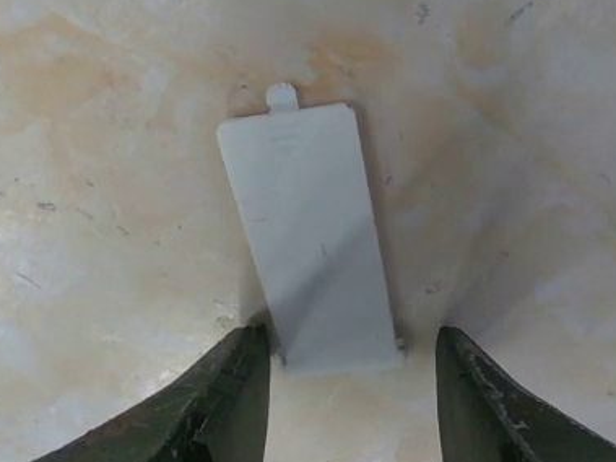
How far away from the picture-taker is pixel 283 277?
0.14 meters

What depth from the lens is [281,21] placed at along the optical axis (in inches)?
4.41

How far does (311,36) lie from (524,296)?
0.220 feet

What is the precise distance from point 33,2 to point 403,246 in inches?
2.97

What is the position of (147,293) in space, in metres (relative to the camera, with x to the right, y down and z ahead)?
(-0.033, 0.013, 0.147)

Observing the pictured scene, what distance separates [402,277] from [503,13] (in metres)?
0.05

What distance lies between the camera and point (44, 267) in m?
0.14

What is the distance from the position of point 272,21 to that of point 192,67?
0.052 ft

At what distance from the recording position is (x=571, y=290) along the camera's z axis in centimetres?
13.7

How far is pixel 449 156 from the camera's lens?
12.3 centimetres

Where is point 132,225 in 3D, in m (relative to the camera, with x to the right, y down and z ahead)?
(-0.033, -0.001, 0.137)

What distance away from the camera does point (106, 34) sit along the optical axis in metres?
0.12

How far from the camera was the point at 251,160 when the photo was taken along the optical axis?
12.6 centimetres

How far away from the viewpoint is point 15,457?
0.597 feet

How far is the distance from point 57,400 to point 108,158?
2.73 inches

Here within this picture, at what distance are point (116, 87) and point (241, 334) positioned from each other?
5.0cm

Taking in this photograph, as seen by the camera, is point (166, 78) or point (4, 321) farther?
point (4, 321)

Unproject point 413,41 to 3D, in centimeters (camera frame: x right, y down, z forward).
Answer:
(1.7, -3.0, 11.2)

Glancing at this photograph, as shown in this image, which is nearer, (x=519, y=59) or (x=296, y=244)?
(x=519, y=59)

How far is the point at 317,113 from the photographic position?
12.0cm

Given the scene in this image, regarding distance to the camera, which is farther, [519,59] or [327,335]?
[327,335]
